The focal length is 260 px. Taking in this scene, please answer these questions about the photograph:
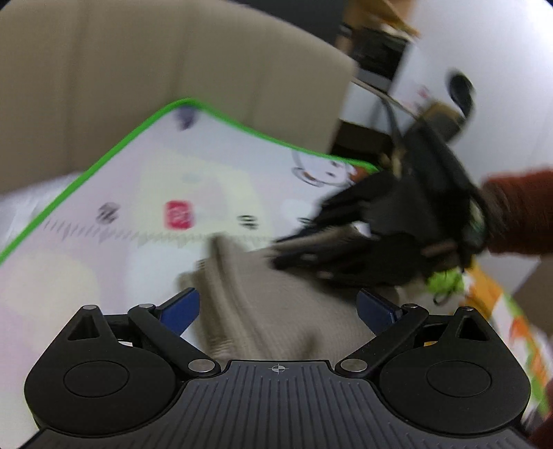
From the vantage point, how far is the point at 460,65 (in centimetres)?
97.3

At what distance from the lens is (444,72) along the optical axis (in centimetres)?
106.8

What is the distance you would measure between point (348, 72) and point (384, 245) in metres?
0.669

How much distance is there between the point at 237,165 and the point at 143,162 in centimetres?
18.5

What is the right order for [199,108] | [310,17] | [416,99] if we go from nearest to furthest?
[199,108], [310,17], [416,99]

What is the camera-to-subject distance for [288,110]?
591 millimetres

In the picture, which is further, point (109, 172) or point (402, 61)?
point (402, 61)

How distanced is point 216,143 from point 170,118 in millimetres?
106

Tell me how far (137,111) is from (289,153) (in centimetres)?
36.3

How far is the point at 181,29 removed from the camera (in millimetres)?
319

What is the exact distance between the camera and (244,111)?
20.17 inches

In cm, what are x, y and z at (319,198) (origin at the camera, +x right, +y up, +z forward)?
(8.7, 6.6, 53.6)

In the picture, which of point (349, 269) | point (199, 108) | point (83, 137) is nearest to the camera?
point (349, 269)

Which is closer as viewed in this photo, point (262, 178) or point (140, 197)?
point (140, 197)

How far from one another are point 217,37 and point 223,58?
1.82 inches

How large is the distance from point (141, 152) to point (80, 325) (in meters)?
0.371

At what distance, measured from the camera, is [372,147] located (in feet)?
3.413

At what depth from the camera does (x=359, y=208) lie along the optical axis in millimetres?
223

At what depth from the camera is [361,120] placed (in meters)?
0.997

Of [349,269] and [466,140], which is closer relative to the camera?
[349,269]

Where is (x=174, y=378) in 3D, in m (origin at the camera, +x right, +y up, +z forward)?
(-0.026, -0.038, 0.053)

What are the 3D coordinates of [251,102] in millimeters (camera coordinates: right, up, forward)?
(-58, 275, 511)

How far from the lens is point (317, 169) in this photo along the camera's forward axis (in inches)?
24.43
